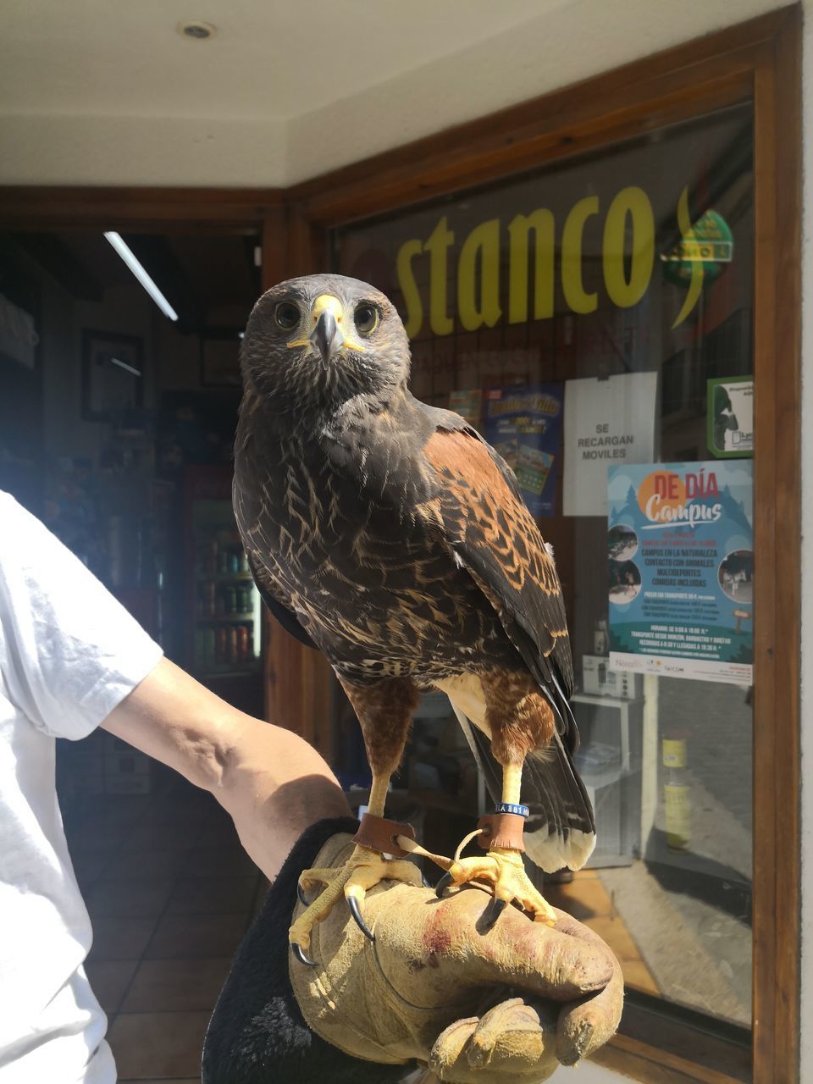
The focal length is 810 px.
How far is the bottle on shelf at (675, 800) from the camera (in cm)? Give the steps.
Opposite edges: (674, 738), (678, 849)
True size: about 31.9 cm
Apparent size = sqrt((678 - 674)^2 + (849 - 738)^2) = 111 px
Distance from the camera = focal length * true size / apparent size = 810 * 31.9 / 111 = 232.8 cm
